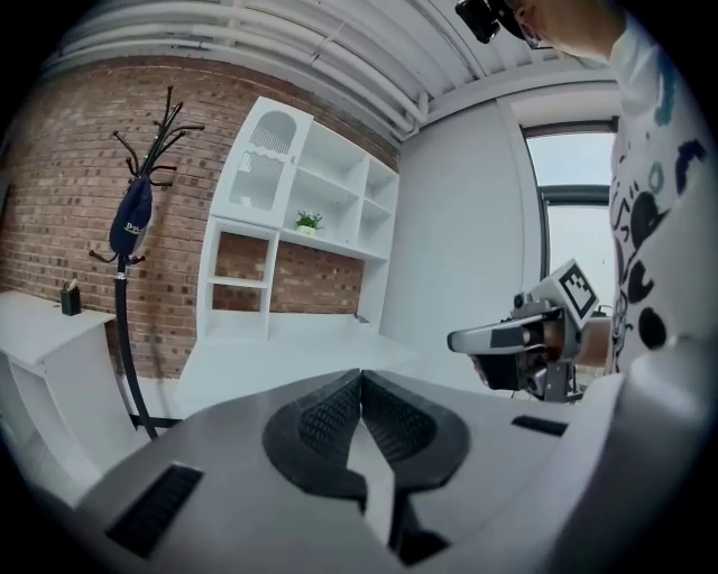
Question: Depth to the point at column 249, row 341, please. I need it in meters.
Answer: Approximately 0.648 m.

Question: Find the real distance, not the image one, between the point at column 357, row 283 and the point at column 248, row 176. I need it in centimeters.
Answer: Approximately 101.3 cm.

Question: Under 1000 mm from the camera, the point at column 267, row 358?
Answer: Yes.

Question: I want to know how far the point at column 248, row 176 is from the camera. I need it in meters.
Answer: Approximately 0.572 m.

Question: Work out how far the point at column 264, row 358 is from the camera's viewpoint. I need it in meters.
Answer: Approximately 0.561 m.

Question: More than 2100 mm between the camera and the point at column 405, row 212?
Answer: No.

